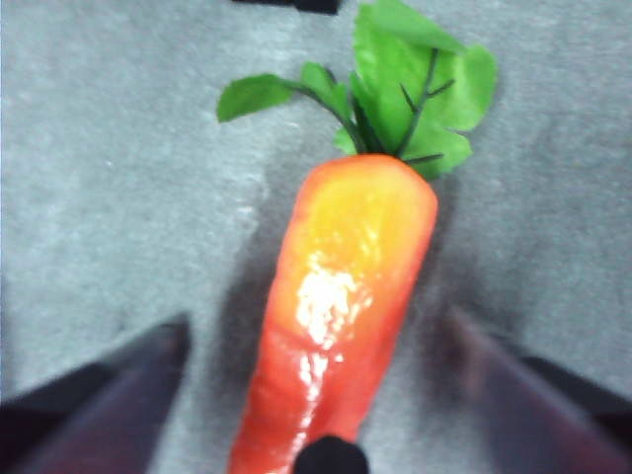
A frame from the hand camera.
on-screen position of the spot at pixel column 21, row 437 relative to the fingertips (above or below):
Below.
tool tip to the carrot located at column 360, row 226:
4.0 centimeters.
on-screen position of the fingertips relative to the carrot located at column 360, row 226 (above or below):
Below.
